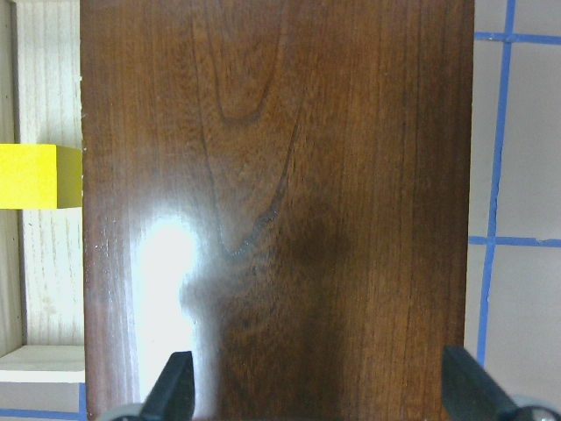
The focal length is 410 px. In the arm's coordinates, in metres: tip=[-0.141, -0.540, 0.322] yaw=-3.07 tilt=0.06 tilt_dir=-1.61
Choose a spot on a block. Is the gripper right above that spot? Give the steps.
Block: at (39, 174)
Where the gripper would land: (300, 288)
Error right in the image ≈ -0.197 m
Error up in the image ≈ 0.081 m
Image right, in the arm's axes = (cos(yaw), sin(yaw)) = (cos(-3.07), sin(-3.07)) = (-0.997, -0.072)
Image up, in the arm's axes = (-sin(yaw), cos(yaw)) = (0.072, -0.997)
Move = error right · image right + error up · image up = -0.197 · (-0.997, -0.072) + 0.081 · (0.072, -0.997) = (0.202, -0.067) m
New position = tip + move = (-0.141, -0.540) + (0.202, -0.067) = (0.061, -0.607) m
Length of the move = √(0.202² + (-0.067)²) = 0.213 m
Lined up (within 0.02 m)? 0.213 ≥ 0.02, so no
